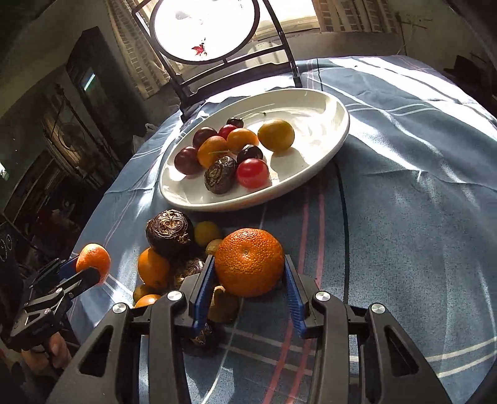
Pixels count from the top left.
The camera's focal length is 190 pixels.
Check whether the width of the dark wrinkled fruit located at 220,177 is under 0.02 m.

No.

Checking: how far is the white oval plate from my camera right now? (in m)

0.219 m.

